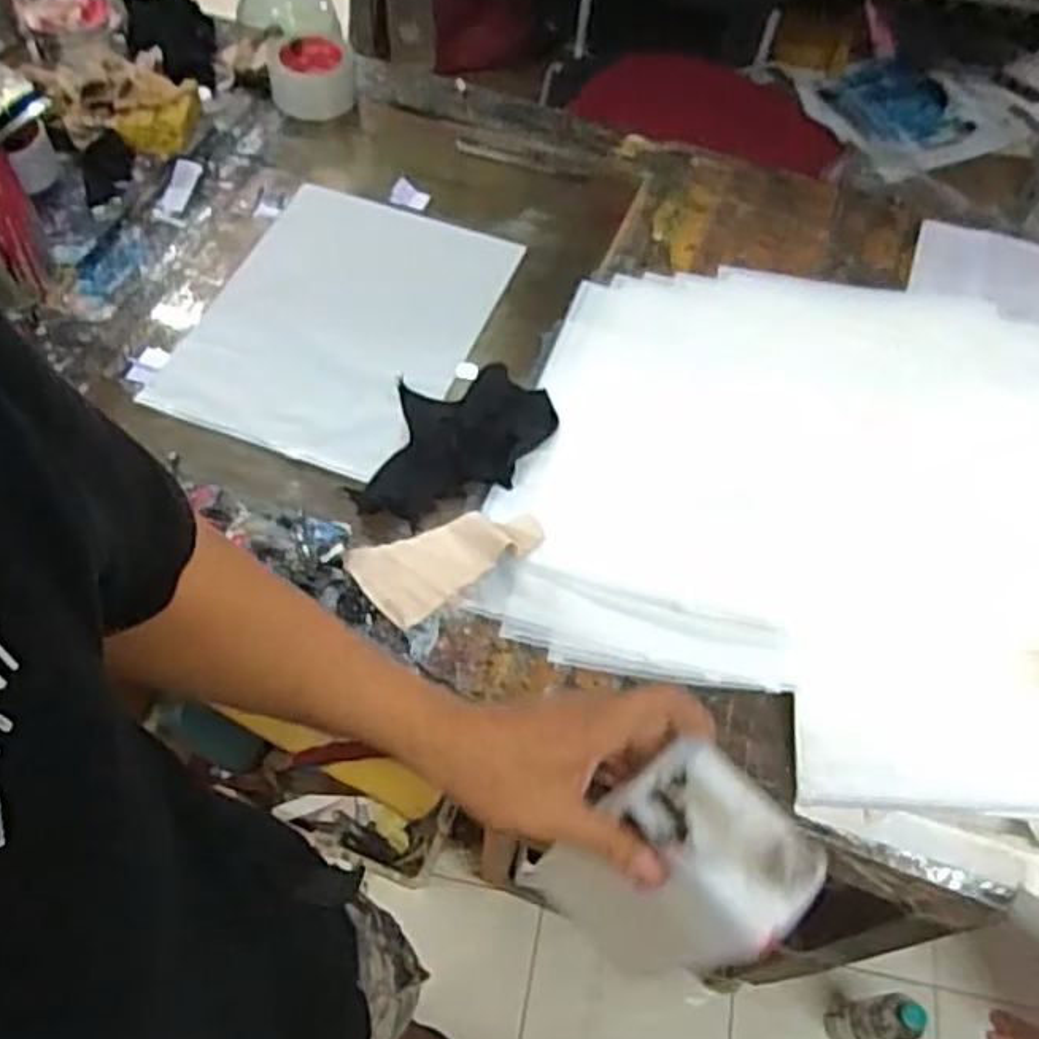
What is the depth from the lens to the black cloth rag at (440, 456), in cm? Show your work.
Edges: (347, 491), (553, 404)
Physical span parallel to the image plane ≈ 20.2 cm
Span in the image = √((553 − 347)² + (491 − 404)²) = 224 px
Focal length ≈ 890 px
Depth = focal length × physical span ÷ span in the image = 890 × 20.2 ÷ 224 = 80.3 cm
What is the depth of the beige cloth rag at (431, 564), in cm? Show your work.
Edges: (360, 590), (543, 533)
Physical span parallel to the image plane ≈ 16.4 cm
Span in the image = √((543 − 360)² + (590 − 533)²) = 192 px
Depth = focal length × physical span ÷ span in the image = 890 × 16.4 ÷ 192 = 76.0 cm
